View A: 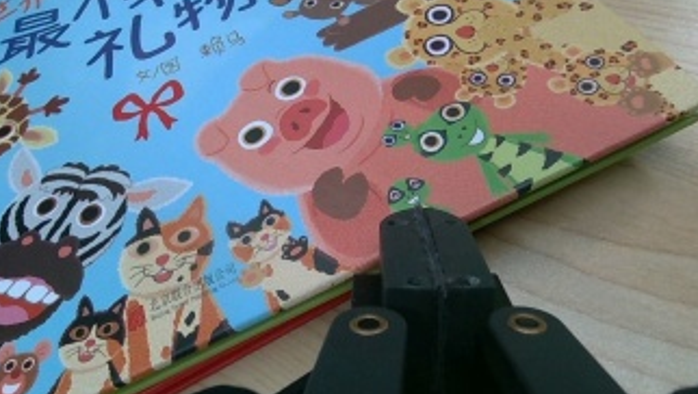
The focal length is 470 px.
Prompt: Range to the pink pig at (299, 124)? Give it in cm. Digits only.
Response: 13.2

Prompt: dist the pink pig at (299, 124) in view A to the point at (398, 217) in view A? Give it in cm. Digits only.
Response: 5.2

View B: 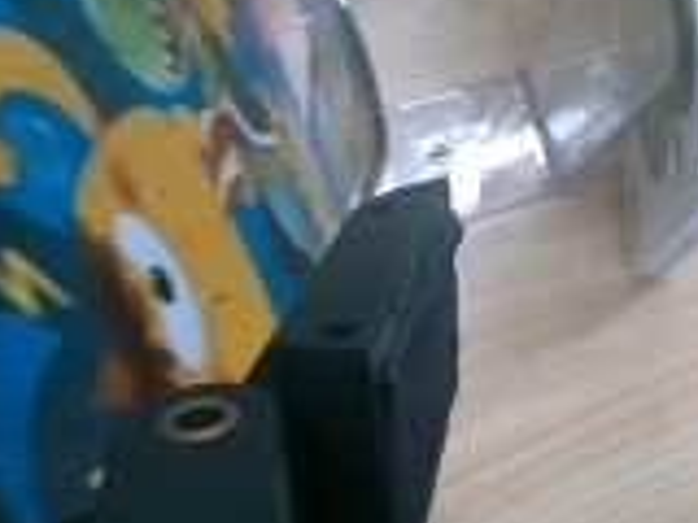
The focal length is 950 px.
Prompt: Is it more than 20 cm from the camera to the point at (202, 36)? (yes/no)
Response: Yes.

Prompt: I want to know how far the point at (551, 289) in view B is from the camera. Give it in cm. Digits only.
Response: 33.5

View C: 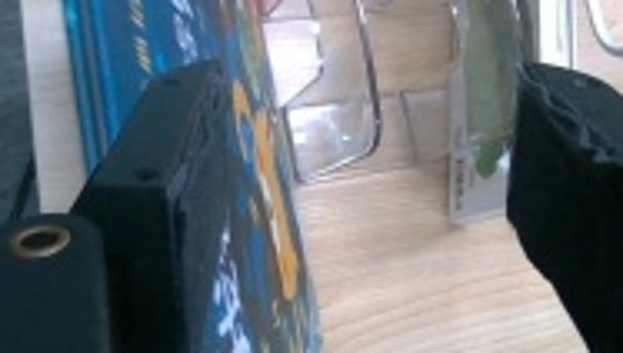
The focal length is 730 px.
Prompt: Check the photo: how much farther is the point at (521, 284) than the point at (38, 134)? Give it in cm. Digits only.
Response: 8.6

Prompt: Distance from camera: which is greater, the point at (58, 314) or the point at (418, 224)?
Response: point at (418, 224)

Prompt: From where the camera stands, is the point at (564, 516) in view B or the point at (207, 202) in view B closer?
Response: point at (207, 202) in view B

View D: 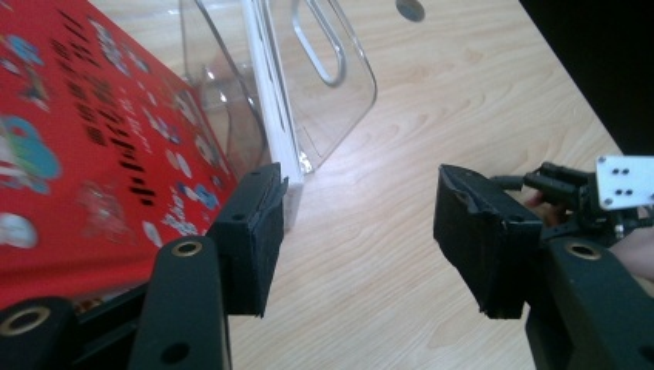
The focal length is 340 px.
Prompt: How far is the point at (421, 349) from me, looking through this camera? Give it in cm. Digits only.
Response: 32.5

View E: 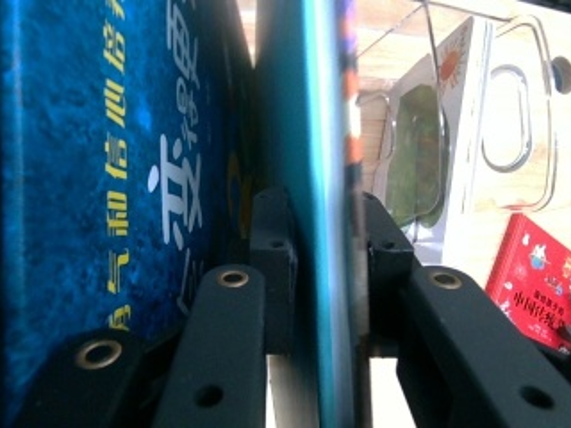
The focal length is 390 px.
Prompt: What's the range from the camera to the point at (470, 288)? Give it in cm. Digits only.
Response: 7.4

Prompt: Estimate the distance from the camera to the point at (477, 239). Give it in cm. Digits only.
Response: 43.6

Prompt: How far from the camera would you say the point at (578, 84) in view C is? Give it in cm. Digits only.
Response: 9.9

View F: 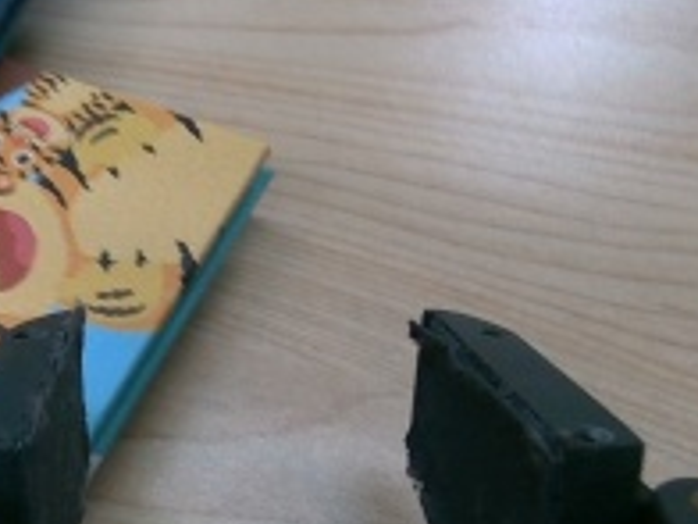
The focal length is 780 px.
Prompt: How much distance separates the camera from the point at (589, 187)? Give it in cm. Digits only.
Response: 16.6

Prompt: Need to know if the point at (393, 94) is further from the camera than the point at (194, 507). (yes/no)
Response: Yes.

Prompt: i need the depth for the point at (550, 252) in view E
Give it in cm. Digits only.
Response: 46.3

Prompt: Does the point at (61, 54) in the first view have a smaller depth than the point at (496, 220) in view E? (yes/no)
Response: Yes.

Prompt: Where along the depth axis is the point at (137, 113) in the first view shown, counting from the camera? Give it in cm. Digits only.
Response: 14.9

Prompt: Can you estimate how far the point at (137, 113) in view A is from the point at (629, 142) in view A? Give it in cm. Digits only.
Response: 13.8

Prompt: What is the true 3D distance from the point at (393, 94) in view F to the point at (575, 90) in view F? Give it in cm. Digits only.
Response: 3.8

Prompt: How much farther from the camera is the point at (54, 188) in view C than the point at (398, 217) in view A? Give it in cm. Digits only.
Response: 29.0

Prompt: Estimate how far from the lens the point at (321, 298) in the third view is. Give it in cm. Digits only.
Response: 42.3

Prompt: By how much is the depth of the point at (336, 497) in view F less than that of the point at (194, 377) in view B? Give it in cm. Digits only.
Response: 7.7

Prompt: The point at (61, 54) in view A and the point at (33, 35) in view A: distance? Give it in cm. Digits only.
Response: 2.2

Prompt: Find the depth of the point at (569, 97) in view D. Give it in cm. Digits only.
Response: 54.5

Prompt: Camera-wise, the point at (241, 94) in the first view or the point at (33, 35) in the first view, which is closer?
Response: point at (241, 94) in the first view

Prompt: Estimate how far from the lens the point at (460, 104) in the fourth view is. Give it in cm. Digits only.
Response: 45.7

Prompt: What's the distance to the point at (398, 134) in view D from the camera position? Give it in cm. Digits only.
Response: 40.4

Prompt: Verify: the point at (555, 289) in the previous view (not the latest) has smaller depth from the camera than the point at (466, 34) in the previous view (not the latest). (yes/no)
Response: No.

